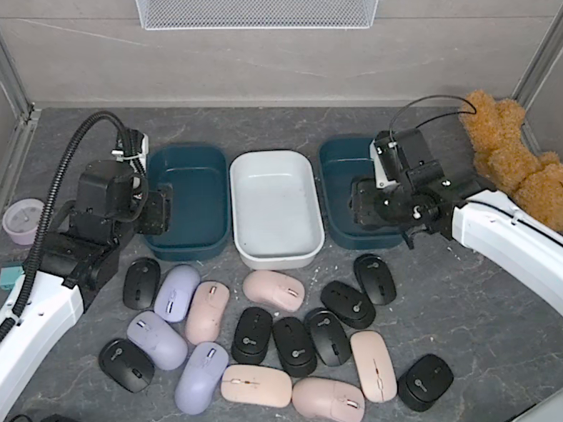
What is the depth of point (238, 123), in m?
1.21
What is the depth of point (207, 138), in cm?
118.0
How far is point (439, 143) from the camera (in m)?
1.17
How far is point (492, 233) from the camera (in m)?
0.56
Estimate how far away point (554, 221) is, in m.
0.95
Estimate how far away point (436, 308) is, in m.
0.92
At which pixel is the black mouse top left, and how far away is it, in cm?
(141, 281), 92.2 cm
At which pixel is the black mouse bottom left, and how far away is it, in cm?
(132, 369), 82.7 cm
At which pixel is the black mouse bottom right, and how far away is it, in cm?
(424, 378), 81.7 cm
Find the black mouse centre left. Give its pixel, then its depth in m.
(253, 328), 0.871 m
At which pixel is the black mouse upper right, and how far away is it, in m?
(346, 306), 0.899 m
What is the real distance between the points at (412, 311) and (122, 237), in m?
0.55
